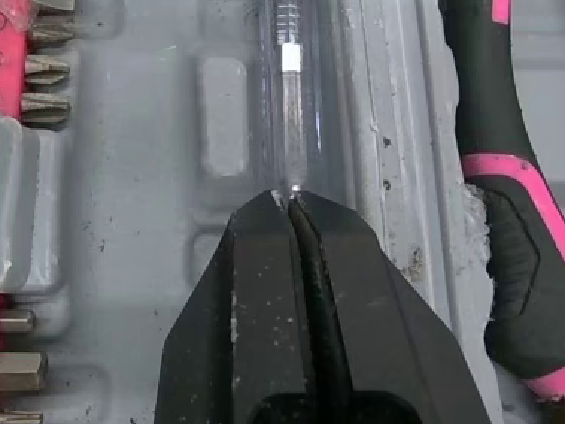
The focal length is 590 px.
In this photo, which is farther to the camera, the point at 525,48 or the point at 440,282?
the point at 525,48

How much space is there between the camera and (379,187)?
0.103 metres

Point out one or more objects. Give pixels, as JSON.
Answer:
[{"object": "clear screwdriver", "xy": [283, 70]}]

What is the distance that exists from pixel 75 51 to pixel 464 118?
0.079 m

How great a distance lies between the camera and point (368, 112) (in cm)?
10.6

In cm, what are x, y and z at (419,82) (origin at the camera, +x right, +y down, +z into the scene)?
(2.6, -2.5, 11.1)

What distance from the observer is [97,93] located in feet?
0.374

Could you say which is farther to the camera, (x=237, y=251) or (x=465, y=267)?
(x=465, y=267)

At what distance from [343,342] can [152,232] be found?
0.187 feet

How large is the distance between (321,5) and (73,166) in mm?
58

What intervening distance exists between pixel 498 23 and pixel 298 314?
0.082m

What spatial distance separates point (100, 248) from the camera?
108 millimetres

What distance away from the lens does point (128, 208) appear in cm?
11.0

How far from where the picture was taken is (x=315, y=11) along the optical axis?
11.5 cm

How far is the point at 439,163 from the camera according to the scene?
0.108 m

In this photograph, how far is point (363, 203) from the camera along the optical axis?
0.103m

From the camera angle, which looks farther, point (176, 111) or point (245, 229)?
point (176, 111)

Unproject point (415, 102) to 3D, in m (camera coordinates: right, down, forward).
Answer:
(0.025, -0.021, 0.110)
